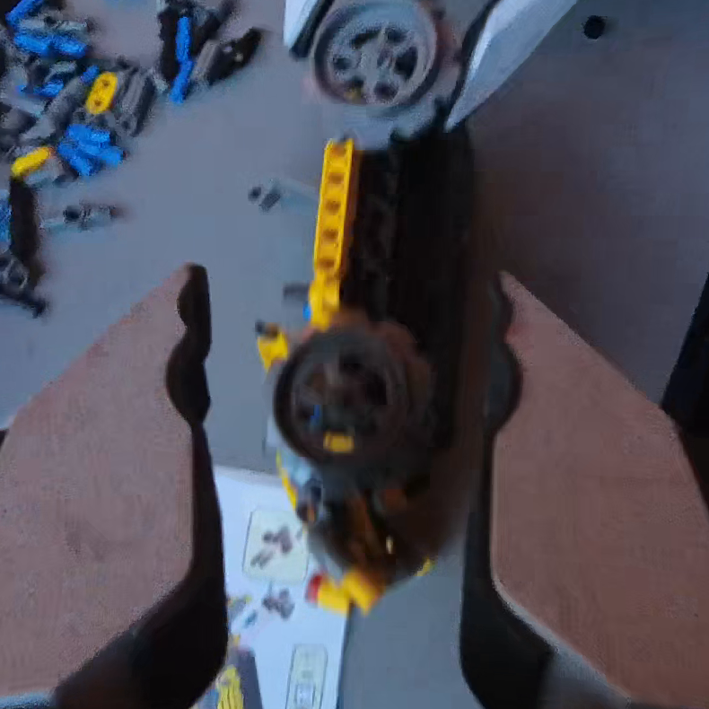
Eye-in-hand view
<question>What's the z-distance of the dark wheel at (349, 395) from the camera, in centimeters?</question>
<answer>Approx. 15.5 cm.</answer>
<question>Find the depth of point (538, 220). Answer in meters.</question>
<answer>Approx. 0.273 m.</answer>
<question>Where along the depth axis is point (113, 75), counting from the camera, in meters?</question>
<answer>Approx. 0.263 m.</answer>
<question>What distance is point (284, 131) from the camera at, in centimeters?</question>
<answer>Approx. 27.0 cm.</answer>
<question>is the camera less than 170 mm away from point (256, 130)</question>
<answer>No.</answer>
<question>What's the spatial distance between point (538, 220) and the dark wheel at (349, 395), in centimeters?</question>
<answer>Approx. 15.0 cm.</answer>
